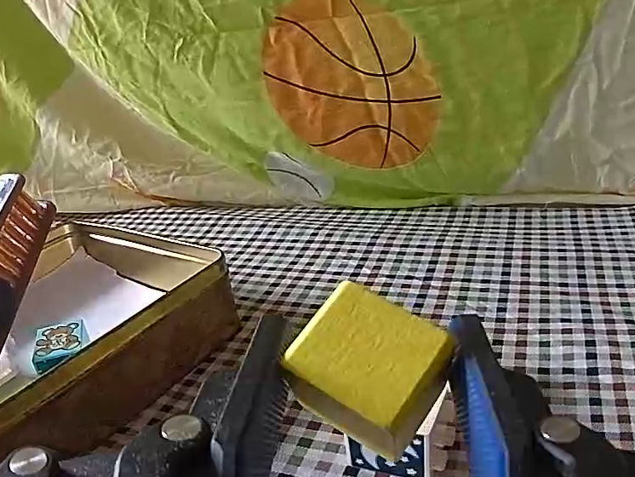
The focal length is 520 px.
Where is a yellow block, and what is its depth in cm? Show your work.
Location: (368, 357)
Edge pixels: (308, 321), (433, 409)
Apparent size = sqrt((433 - 308)^2 + (409 - 321)^2) = 153 px
Real size: about 3.1 cm
Depth = focal length * real size / apparent size = 520 * 3.1 / 153 = 10.5 cm
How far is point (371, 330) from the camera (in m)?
0.103
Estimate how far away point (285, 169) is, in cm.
49.6
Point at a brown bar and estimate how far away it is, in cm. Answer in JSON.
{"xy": [7, 246], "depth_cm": 14.7}
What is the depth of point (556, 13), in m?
0.391
